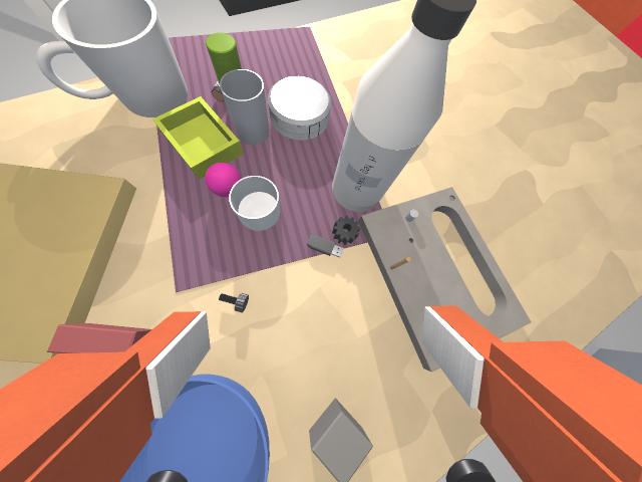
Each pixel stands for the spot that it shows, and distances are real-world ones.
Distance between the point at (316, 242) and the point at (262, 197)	8.9 cm
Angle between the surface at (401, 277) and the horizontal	0°
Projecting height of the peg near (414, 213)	1.3 cm
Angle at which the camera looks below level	71°
